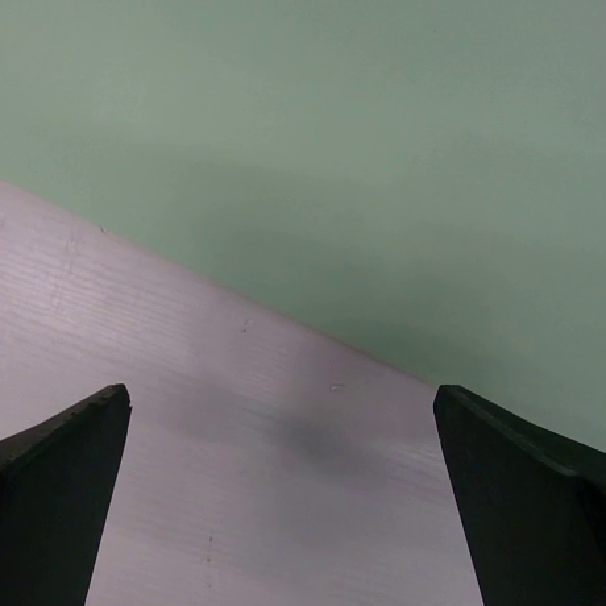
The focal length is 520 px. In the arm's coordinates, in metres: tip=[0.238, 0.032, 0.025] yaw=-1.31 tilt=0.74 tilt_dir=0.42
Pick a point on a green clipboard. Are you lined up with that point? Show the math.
Green clipboard: pixel (387, 158)
Going straight down, the gripper lands at: (297, 371)
Error right in the image ≈ 0.032 m
Error up in the image ≈ 0.074 m
Image right, in the arm's axes = (cos(yaw), sin(yaw)) = (cos(-1.31), sin(-1.31)) = (0.258, -0.966)
Image up, in the arm's axes = (-sin(yaw), cos(yaw)) = (0.966, 0.258)
Move = error right × image right + error up × image up = 0.032 × (0.258, -0.966) + 0.074 × (0.966, 0.258) = (0.080, -0.012) m
New position = tip + move = (0.238, 0.032) + (0.080, -0.012) = (0.318, 0.020) m
Length of the move = √(0.080² + (-0.012)²) = 0.081 m
Lined up (within 0.02 m)? 0.081 ≥ 0.02, so no
